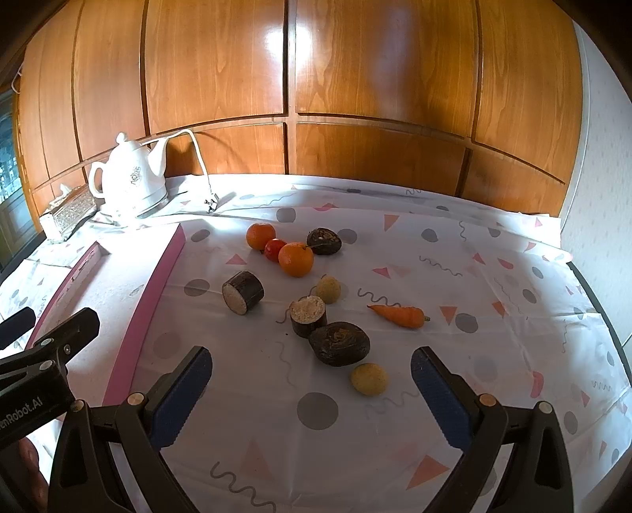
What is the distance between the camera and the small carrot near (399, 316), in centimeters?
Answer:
22.2 centimeters
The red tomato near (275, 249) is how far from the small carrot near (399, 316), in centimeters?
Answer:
15.9 centimeters
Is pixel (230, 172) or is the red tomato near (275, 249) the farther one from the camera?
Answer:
Pixel (230, 172)
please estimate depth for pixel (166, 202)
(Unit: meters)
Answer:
0.458 meters
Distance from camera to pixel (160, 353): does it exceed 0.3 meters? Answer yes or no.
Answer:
No
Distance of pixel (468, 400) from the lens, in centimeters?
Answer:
6.1 centimeters
